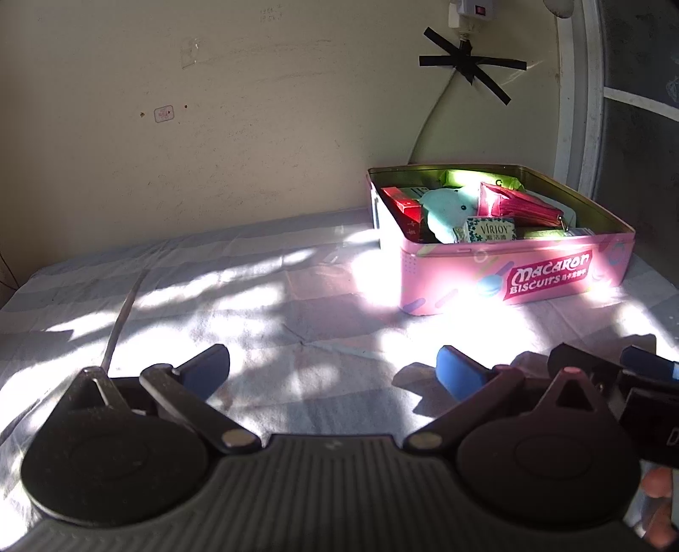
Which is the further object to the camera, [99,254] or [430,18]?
[99,254]

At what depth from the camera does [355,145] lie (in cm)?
48.9

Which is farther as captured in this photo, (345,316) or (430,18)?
(430,18)

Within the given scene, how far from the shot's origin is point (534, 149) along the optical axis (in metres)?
0.524

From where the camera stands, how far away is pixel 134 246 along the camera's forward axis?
0.501 m

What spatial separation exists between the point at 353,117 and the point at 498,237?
1.008 feet

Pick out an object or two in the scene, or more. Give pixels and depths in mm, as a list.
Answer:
- red zip pouch [524, 204]: 303 mm
- pale teal plush toy [446, 209]: 356 mm
- red box [403, 206]: 360 mm
- Virjoy tissue pack [492, 230]: 288 mm
- table cloth [211, 289]: 353 mm
- green packet [460, 176]: 398 mm

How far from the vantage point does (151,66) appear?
1.173 feet

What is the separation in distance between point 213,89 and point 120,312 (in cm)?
34.7

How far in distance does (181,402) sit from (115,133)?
0.530 metres

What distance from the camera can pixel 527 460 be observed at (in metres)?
0.047

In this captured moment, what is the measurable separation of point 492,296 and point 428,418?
13.8 centimetres

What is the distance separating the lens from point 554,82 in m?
0.446

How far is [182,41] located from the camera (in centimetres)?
34.8

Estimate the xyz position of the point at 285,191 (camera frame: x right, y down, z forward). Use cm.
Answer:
(-7.5, -13.4, 51.2)

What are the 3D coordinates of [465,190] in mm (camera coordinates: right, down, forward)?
(167, -102, 361)

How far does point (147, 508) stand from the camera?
3.6 centimetres

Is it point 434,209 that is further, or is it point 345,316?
point 434,209
